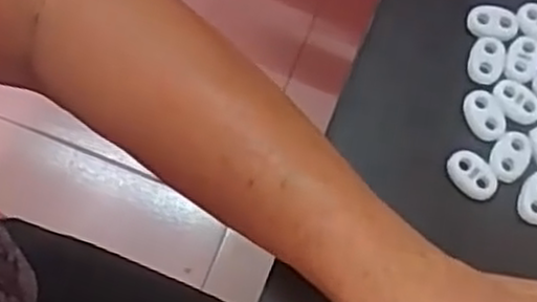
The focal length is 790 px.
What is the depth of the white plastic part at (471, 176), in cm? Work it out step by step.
Edge pixels: (451, 155), (492, 196)
Real span: about 2.4 cm
Span in the image = sqrt((492 - 451)^2 + (196 - 155)^2) = 58 px
Depth = focal length * real span / span in the image = 790 * 2.4 / 58 = 32.7 cm
